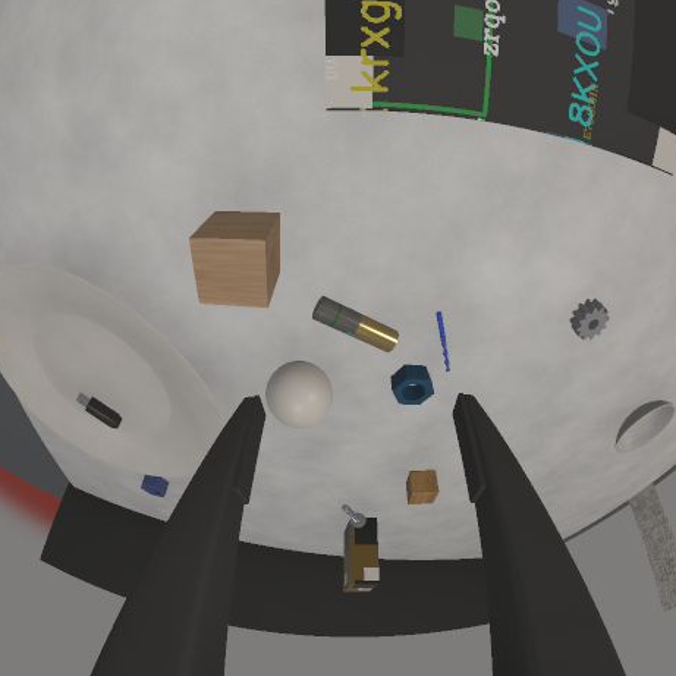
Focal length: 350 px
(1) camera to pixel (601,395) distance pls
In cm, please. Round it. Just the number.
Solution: 25
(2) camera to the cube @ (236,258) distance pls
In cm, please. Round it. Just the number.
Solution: 14
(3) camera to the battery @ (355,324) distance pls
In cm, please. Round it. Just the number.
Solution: 19
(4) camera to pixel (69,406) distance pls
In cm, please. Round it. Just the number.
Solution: 28
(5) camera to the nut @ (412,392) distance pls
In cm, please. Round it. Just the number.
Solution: 24
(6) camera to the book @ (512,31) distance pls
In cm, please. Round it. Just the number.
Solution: 8
